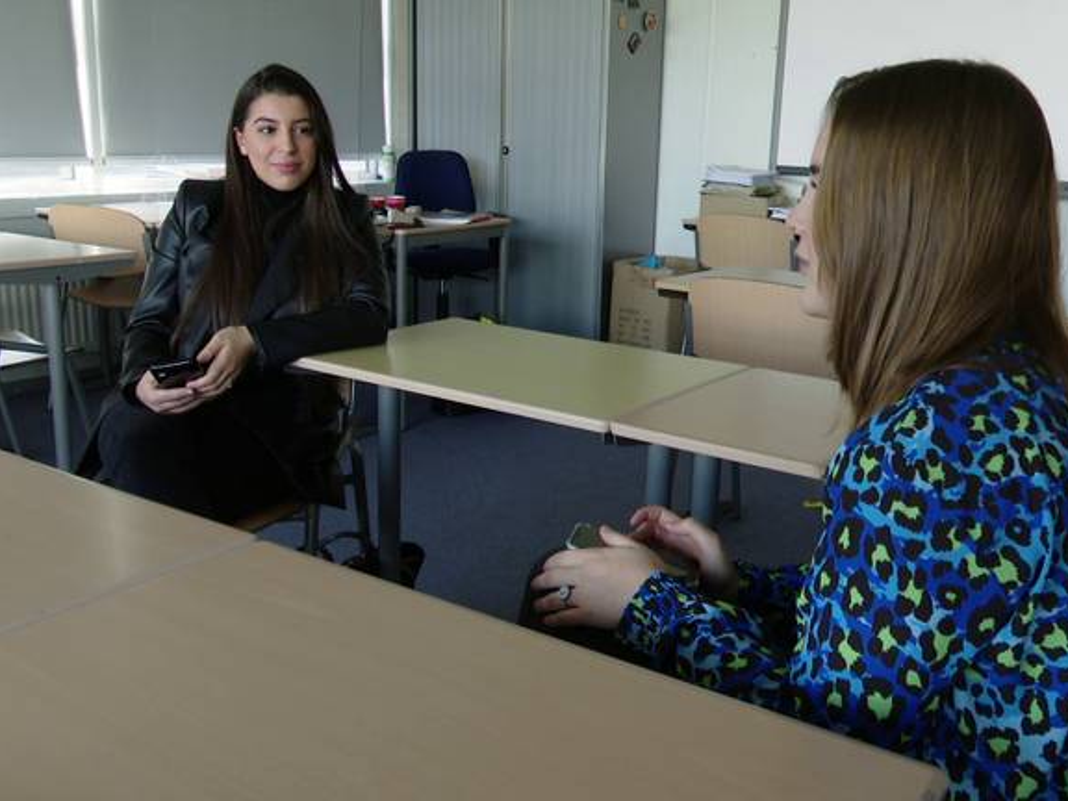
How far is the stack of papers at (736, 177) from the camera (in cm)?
510.9
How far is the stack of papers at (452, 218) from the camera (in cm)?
479.3
